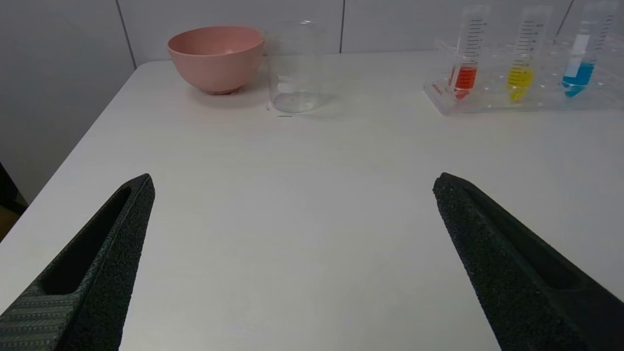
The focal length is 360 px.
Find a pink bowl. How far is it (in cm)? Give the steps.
Location: (212, 56)
Endpoints: (172, 60), (261, 60)
Span in pixels = 261 - 172 = 89 px
True span ~ 12.7 cm
Depth = focal length * true span / span in pixels = 360 * 12.7 / 89 = 51.4 cm
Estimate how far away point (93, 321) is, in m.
0.07
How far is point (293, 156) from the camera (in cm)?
42.1
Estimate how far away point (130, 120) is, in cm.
50.8
